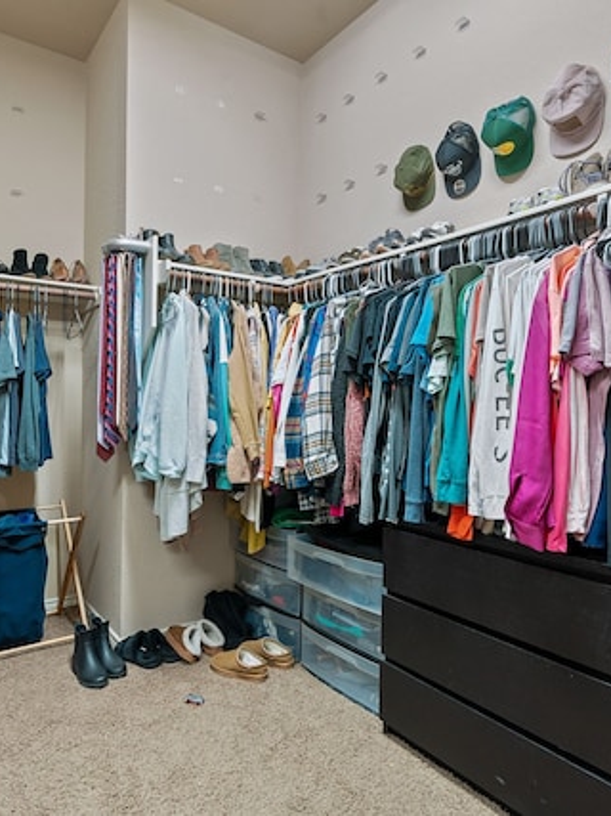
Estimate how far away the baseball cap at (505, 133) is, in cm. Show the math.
Edge pixels: (509, 100), (509, 180)
Actual size ≈ 30.2 cm
Size in pixels = 180 - 100 = 80 px
Focal length ≈ 530 px
Depth = focal length · actual size / size in pixels = 530 · 30.2 / 80 = 200.1 cm
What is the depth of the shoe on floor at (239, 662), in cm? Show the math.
Edge pixels: (210, 658), (269, 669)
Actual size ≈ 26.0 cm
Size in pixels = √((269 - 210)² + (669 - 658)²) = 60 px
Depth = focal length · actual size / size in pixels = 530 · 26.0 / 60 = 229.7 cm
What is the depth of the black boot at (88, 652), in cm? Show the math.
Edge pixels: (76, 624), (99, 689)
Actual size ≈ 29.2 cm
Size in pixels = √((99 - 76)² + (689 - 624)²) = 69 px
Depth = focal length · actual size / size in pixels = 530 · 29.2 / 69 = 224.3 cm
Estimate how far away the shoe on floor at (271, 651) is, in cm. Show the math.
Edge pixels: (251, 639), (293, 666)
Actual size ≈ 22.9 cm
Size in pixels = √((293 - 251)² + (666 - 639)²) = 50 px
Depth = focal length · actual size / size in pixels = 530 · 22.9 / 50 = 242.7 cm
